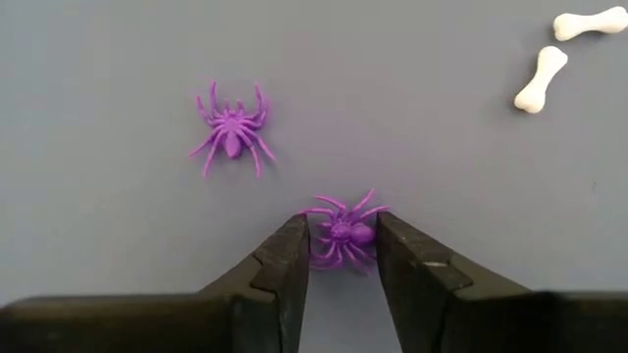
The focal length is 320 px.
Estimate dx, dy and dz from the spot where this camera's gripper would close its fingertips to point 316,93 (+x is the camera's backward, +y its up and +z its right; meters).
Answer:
(-0.002, 0.047, -0.009)

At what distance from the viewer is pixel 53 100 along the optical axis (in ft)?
0.355

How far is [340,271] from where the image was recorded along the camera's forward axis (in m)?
0.105

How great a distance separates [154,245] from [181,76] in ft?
0.190

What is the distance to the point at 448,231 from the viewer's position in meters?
0.108

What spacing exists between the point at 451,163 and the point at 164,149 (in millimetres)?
98

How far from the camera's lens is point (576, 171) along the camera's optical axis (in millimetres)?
111

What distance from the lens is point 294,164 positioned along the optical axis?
0.108 meters

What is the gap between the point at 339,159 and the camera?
0.109m

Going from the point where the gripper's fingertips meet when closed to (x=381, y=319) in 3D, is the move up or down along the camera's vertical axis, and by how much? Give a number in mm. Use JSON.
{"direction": "down", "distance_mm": 28}

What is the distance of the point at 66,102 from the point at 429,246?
12.4 cm

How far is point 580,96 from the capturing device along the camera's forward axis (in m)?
0.113

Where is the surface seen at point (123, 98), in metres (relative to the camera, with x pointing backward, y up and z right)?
(-0.109, 0.027, -0.065)

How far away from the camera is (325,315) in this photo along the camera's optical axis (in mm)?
104

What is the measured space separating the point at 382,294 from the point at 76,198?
0.107m

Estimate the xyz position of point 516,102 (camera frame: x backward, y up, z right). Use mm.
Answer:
(-111, 26, 72)

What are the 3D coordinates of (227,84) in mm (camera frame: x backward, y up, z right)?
(-110, 32, -30)

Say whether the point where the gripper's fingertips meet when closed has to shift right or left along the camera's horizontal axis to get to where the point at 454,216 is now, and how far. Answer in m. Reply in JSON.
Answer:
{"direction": "right", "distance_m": 0.038}

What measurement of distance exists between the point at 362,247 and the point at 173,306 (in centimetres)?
7.7

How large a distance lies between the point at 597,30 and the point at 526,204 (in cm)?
7.0

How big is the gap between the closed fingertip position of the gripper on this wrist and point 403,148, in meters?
0.035

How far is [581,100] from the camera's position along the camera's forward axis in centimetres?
11.3
